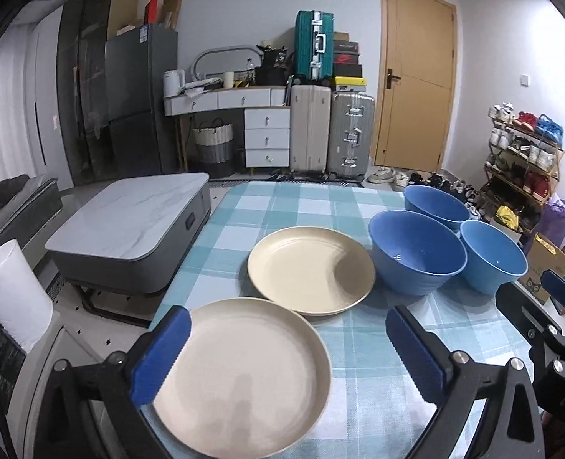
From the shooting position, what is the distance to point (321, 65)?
1.436 metres

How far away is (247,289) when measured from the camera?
34.5 centimetres

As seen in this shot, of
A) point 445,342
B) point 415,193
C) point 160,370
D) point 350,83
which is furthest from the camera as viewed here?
point 350,83

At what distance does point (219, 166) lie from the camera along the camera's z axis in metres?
1.853

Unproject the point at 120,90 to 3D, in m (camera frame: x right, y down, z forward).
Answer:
(-1.366, -1.181, 1.370)

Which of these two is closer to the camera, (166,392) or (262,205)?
(166,392)

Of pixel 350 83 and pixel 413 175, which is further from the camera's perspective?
pixel 413 175

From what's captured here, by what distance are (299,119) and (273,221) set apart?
1.402 m

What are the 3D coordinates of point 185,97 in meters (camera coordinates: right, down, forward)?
(-0.750, -1.027, 1.510)

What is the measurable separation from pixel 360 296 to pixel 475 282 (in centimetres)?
22.2

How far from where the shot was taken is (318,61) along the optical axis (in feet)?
4.632

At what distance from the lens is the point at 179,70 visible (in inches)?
56.99

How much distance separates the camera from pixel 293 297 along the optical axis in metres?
0.329

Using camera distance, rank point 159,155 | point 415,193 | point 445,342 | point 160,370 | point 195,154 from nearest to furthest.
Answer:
point 160,370
point 445,342
point 415,193
point 159,155
point 195,154

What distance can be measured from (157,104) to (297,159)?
1268mm

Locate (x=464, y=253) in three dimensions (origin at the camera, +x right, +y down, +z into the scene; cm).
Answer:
(28.2, 3.4, 28.4)

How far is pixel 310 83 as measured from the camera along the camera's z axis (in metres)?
1.525

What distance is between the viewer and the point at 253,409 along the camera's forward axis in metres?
0.188

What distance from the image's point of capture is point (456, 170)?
204.7 cm

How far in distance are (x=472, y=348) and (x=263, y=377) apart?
0.993ft

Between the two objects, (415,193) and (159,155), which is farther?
(159,155)

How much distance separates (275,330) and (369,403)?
14.5 cm

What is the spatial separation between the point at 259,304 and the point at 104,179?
2.533 m
